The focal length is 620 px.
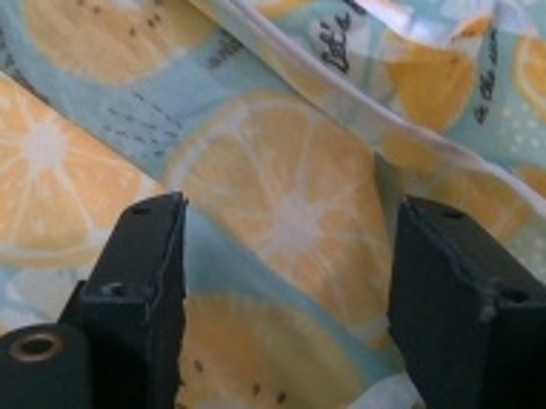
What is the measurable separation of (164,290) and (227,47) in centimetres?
10.6

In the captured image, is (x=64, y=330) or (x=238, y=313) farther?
(x=238, y=313)

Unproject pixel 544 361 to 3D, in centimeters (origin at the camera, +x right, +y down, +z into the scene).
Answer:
(3.0, 1.8, 7.2)

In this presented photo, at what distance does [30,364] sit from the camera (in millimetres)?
61

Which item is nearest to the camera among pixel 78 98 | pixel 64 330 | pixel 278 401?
pixel 64 330

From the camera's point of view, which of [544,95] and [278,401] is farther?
[544,95]

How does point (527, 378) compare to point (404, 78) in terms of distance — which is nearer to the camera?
point (527, 378)

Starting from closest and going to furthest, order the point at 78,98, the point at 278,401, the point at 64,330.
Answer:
the point at 64,330, the point at 278,401, the point at 78,98

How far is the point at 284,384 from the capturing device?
0.445ft

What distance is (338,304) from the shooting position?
14.2 centimetres

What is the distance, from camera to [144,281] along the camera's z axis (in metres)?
0.07

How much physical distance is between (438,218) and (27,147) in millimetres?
102

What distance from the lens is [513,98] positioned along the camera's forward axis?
0.17m

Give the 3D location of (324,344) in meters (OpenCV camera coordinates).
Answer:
(0.011, 0.030, 0.137)

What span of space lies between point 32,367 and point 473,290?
50 mm

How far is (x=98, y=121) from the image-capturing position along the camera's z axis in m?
0.16

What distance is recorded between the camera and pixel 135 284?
73mm

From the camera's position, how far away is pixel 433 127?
0.17 m

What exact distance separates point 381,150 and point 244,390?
0.07m

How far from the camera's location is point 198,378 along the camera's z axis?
0.13m

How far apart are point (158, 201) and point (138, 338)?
0.03 meters

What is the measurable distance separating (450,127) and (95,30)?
0.10 metres

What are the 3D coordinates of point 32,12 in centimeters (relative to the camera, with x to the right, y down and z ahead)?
(-6.6, -5.2, 16.4)
